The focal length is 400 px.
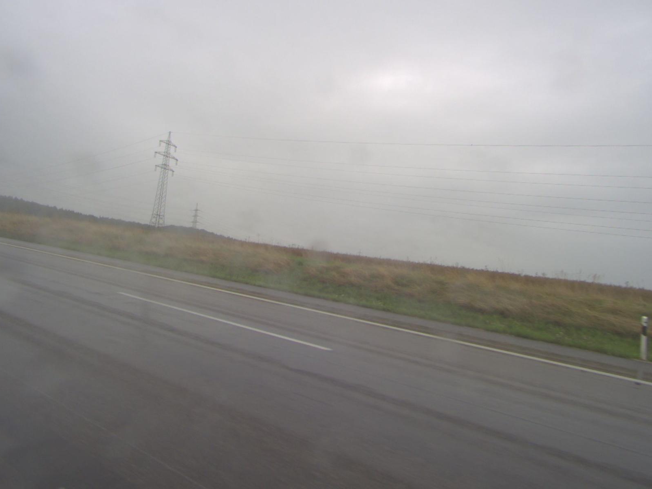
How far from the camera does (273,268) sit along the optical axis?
21054mm

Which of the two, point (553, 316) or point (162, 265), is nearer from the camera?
point (553, 316)

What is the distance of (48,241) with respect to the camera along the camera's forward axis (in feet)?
91.8

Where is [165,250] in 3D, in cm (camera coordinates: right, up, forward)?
(-1037, -34, 2588)

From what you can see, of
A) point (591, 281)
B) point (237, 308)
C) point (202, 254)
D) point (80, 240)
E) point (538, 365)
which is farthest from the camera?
point (80, 240)

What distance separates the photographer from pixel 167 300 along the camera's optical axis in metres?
9.61

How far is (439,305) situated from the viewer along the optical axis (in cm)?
1607

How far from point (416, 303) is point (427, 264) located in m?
8.12

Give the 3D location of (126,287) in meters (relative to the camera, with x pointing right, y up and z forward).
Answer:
(-5.27, -1.10, 10.56)

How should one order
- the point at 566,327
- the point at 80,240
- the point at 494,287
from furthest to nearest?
the point at 80,240, the point at 494,287, the point at 566,327

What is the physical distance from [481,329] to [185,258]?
58.1 feet

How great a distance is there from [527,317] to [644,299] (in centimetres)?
531

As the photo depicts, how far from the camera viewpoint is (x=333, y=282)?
62.5 ft

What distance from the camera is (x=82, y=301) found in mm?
8016

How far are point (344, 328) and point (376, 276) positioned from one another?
10.6 metres

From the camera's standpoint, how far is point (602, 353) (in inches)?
425

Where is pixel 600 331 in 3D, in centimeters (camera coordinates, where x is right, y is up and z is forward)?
(913, -279, 1341)

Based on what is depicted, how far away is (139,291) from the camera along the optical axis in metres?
10.3

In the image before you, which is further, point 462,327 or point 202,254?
point 202,254

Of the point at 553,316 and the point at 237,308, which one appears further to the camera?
the point at 553,316

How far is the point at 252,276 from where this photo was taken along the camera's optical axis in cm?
2058

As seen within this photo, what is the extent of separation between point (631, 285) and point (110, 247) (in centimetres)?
3109

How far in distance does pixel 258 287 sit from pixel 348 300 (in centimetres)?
397
